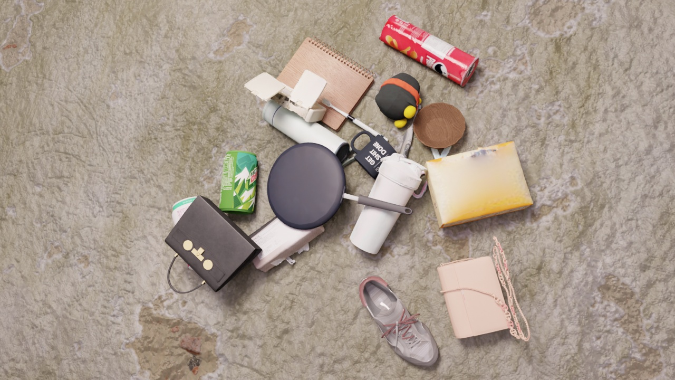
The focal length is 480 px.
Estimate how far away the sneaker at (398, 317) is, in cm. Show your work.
Edge pixels: (363, 280), (434, 364)
Real size across the line of sight ≈ 23.6 cm
Size in pixels = √((434 - 363)² + (364 - 280)²) = 110 px
Distance = focal length · real size / size in pixels = 480 · 23.6 / 110 = 103.0 cm
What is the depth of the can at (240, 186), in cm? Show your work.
Edge pixels: (241, 151), (236, 212)
Real size across the line of sight ≈ 14.9 cm
Size in pixels = √((241 - 236)² + (212 - 151)²) = 61 px
Distance = focal length · real size / size in pixels = 480 · 14.9 / 61 = 117.2 cm
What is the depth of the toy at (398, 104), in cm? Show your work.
Edge pixels: (384, 114), (417, 81)
Real size across the line of sight ≈ 11.0 cm
Size in pixels = √((417 - 384)² + (114 - 81)²) = 47 px
Distance = focal length · real size / size in pixels = 480 · 11.0 / 47 = 112.3 cm
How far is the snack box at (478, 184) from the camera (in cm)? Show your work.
Edge pixels: (430, 195), (523, 171)
Real size across the line of sight ≈ 20.8 cm
Size in pixels = √((523 - 430)² + (195 - 171)²) = 96 px
Distance = focal length · real size / size in pixels = 480 · 20.8 / 96 = 104.0 cm
